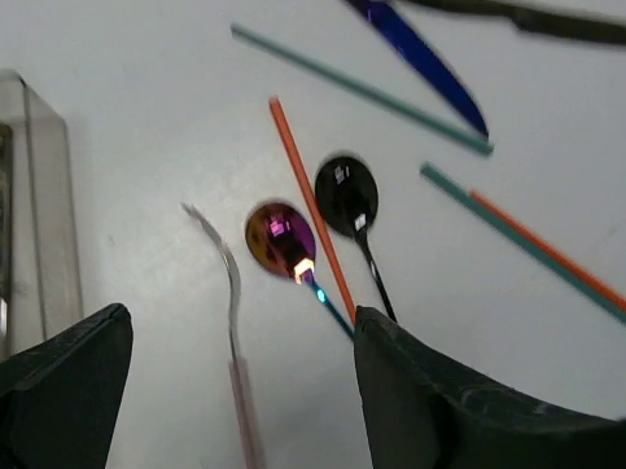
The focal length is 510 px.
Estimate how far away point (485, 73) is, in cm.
33.4
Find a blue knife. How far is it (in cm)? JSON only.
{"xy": [376, 12], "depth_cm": 33.5}
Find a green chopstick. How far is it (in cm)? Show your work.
Position in the image: (347, 83)
Opposite edges: (231, 27), (491, 150)
Span in the image = √((491 - 231)² + (150 - 27)²) = 288 px
True span ≈ 18.9 cm
Distance = focal length × true span / span in the image = 510 × 18.9 / 288 = 33.5 cm
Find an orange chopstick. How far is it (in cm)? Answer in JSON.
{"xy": [275, 105], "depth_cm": 32.9}
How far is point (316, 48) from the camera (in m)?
0.336
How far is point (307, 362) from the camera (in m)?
0.320
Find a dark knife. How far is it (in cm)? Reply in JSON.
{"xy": [529, 16], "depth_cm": 33.1}
